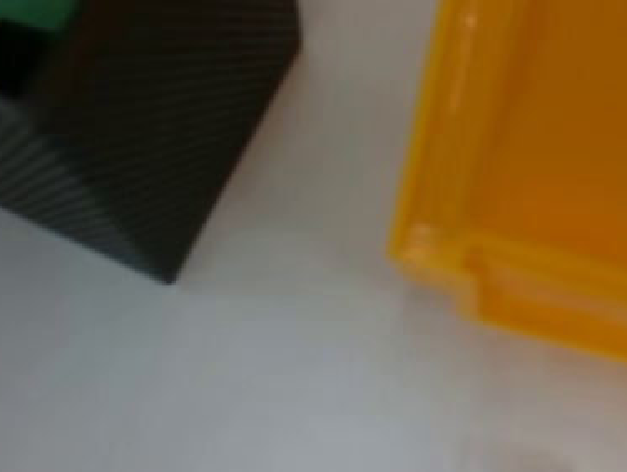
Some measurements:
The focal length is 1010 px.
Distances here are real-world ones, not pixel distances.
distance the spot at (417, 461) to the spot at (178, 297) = 6.6 centimeters
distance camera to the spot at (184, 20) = 17.5 centimeters
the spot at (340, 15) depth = 25.8 centimeters
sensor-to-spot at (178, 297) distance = 23.8 centimeters
